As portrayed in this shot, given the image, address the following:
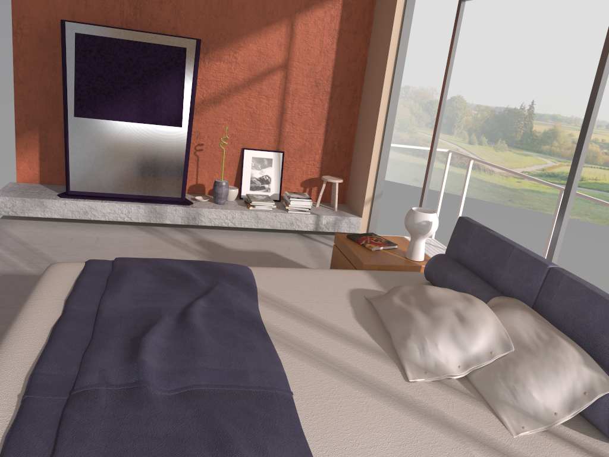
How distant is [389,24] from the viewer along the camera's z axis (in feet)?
17.1

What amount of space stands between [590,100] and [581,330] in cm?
130

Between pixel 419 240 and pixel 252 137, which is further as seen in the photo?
pixel 252 137

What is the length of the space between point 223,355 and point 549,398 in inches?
48.0

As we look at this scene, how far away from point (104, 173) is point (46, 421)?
12.4ft

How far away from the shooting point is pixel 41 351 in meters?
1.95

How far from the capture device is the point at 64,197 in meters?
4.95

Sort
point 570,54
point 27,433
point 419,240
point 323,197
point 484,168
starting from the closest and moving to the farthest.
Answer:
point 27,433, point 419,240, point 323,197, point 570,54, point 484,168

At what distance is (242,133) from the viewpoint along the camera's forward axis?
18.6ft

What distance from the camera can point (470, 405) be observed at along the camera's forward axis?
1966 millimetres

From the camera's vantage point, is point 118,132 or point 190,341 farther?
point 118,132

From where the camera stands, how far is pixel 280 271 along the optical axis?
303 cm

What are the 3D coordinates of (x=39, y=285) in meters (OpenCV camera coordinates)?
(-1.25, 0.27, 2.49)

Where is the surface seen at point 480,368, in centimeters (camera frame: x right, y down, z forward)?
(71, 56, 211)

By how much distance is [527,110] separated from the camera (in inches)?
790

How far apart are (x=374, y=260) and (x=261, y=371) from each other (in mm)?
1613

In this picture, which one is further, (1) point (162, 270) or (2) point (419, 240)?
(2) point (419, 240)

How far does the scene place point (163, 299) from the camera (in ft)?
7.93

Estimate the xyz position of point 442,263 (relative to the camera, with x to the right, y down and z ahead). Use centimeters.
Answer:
(79, 20, 301)

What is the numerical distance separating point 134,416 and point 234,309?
858 millimetres

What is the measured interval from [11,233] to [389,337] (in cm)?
376

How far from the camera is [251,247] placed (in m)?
5.10

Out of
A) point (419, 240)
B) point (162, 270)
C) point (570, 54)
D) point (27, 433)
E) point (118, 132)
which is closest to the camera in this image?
point (27, 433)
